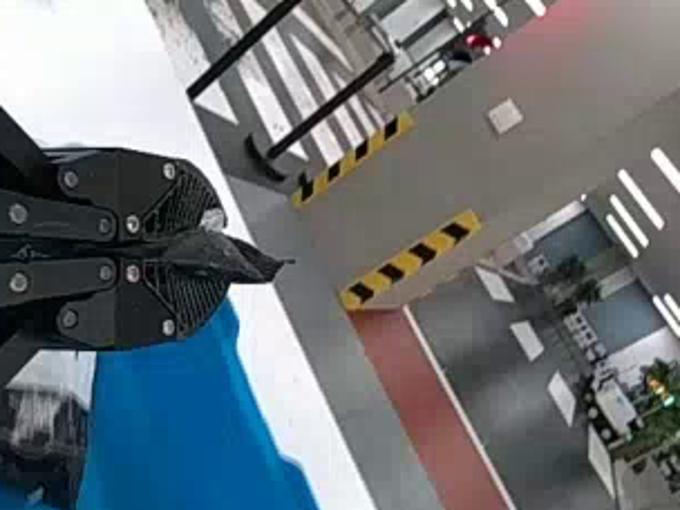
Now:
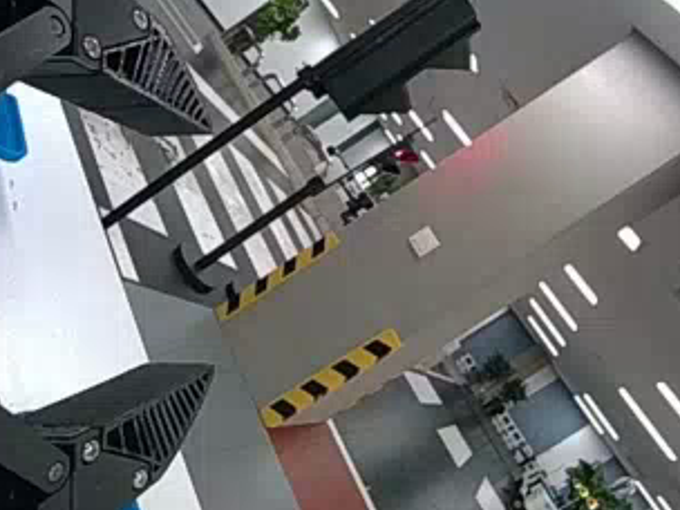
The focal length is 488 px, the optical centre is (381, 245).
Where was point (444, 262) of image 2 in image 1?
[526, 138]
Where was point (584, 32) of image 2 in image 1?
out of view
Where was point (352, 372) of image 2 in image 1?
[429, 255]
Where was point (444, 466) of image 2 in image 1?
[516, 358]
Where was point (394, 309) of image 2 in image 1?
[473, 190]
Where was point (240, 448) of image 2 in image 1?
[322, 326]
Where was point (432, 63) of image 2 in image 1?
out of view
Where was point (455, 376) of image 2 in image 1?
[527, 277]
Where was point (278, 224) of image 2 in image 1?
[345, 117]
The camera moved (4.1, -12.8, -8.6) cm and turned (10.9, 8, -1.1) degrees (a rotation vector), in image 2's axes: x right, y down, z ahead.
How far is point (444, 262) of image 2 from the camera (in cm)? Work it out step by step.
Match in image 1: (526, 138)
Lens distortion: small
Without the rotation = (526, 138) rotated by (-10.9, -8, 1.1) degrees = (453, 236)
Parallax in y = 236 - 262 = -26 px
Pixels from centre = 236 - 245 = -9 px
Depth = (focal length * move down - pixels from centre * move ahead) / parallax = (488 * (-12.8) - (-9) * (-8.6)) / (-26) = (-6246.4 - 77.4) / (-26) = -6323.8 / (-26) = 243.2 cm
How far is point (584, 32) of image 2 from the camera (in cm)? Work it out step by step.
Match in image 1: out of view, so can't triangulate
Depth by eye: about 295.8 cm
